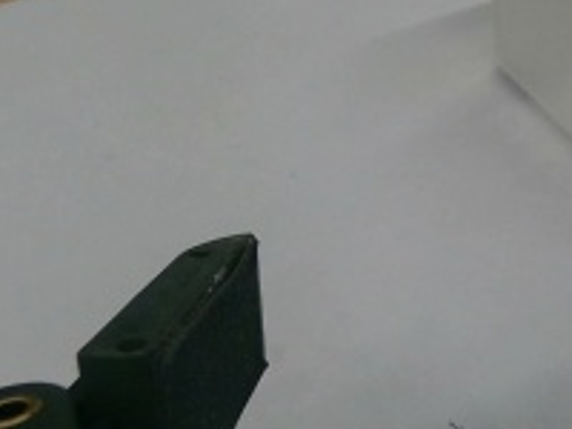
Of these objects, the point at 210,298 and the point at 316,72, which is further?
the point at 316,72

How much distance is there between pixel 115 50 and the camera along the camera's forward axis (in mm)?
345

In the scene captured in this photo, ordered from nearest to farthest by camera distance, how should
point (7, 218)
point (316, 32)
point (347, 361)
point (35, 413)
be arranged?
1. point (35, 413)
2. point (347, 361)
3. point (7, 218)
4. point (316, 32)

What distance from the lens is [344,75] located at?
0.958ft

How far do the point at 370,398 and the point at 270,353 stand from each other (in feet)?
0.12

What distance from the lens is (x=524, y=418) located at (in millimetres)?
163

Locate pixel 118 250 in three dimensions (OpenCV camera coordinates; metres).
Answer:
(-0.059, 0.013, 0.242)

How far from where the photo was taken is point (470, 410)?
168 millimetres

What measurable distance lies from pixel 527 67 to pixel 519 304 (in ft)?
0.35

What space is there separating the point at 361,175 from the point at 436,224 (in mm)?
39

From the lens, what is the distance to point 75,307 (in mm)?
228

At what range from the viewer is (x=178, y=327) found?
78 mm

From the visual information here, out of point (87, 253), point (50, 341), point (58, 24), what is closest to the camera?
point (50, 341)

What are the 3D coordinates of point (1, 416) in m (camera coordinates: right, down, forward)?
(-0.030, 0.022, 0.074)

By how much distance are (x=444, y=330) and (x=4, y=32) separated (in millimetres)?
307

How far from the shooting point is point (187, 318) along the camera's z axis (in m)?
0.08

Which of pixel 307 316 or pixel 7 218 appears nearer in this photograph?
pixel 307 316

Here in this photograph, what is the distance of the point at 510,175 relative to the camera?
0.745 feet

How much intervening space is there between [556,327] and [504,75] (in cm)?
13.4

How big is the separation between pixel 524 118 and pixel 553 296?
0.09 m

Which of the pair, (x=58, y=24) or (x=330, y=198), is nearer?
(x=330, y=198)

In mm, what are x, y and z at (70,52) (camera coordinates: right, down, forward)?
(-108, -83, 352)

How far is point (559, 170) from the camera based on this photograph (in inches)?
8.82
